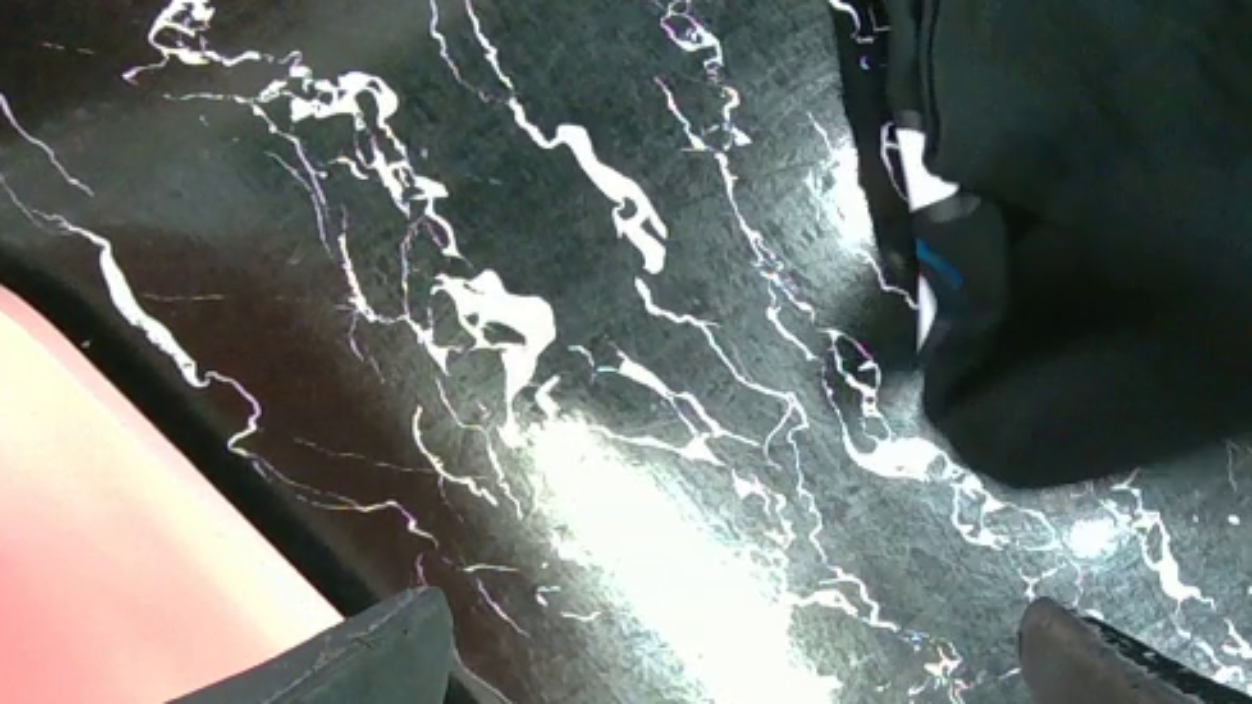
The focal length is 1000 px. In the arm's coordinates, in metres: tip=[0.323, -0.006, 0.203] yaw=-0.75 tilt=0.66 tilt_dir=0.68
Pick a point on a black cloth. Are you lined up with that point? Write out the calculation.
Black cloth: pixel (1225, 101)
Spot straight below the gripper: (682, 431)
Error right in the picture ≈ 0.169 m
Error up in the picture ≈ 0.107 m
Picture right, in the arm's axes = (cos(yaw), sin(yaw)) = (cos(-0.75), sin(-0.75)) = (0.732, -0.682)
Picture up, in the arm's axes = (-sin(yaw), cos(yaw)) = (0.682, 0.732)
Move = error right × picture right + error up × picture up = 0.169 × (0.732, -0.682) + 0.107 × (0.682, 0.732) = (0.197, -0.037) m
Target = tip + move = (0.323, -0.006) + (0.197, -0.037) = (0.520, -0.043) m
Length of the move = √(0.197² + (-0.037)²) = 0.200 m
Lined up (within 0.02 m)? 0.200 ≥ 0.02, so no
